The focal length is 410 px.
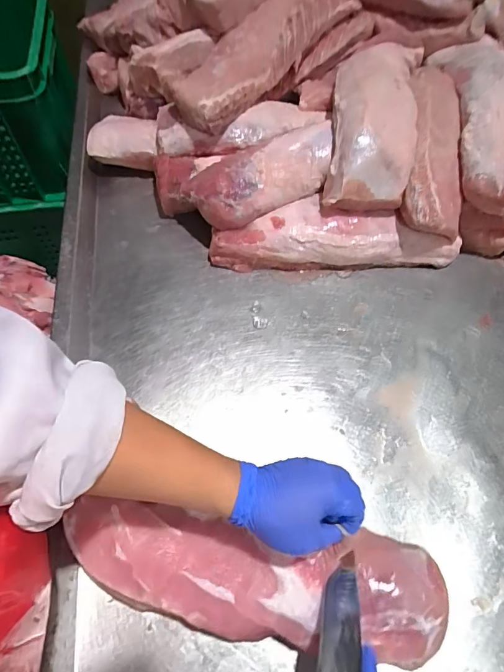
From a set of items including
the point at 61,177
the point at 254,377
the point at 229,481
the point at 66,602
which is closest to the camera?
the point at 229,481

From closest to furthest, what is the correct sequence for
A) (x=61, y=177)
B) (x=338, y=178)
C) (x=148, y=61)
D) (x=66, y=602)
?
(x=66, y=602)
(x=338, y=178)
(x=148, y=61)
(x=61, y=177)

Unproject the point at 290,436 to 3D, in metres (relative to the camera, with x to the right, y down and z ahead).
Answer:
(0.052, 0.134, 0.551)

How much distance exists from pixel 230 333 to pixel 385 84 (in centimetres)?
48.3

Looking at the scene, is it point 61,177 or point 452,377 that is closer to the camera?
point 452,377

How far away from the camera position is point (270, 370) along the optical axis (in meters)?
0.61

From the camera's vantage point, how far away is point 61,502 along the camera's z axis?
0.979 ft

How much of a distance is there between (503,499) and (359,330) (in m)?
0.29

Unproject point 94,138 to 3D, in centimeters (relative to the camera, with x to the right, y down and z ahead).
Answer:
(-29.9, -37.5, 78.8)

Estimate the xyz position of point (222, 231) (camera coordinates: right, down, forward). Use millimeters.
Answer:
(-50, -176, 696)

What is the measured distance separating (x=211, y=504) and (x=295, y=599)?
0.458 ft

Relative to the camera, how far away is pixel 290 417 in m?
0.57

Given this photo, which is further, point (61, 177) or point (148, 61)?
point (61, 177)

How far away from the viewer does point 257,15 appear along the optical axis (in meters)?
0.77

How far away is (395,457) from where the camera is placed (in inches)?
21.31

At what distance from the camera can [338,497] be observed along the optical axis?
0.38m

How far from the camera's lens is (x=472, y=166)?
0.65 m

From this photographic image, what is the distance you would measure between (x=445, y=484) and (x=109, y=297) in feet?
1.81

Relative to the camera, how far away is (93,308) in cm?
65.2

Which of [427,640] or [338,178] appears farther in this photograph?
[338,178]

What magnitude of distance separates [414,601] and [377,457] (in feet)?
0.56

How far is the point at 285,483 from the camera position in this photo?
0.38 meters

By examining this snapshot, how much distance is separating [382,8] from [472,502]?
3.279 ft
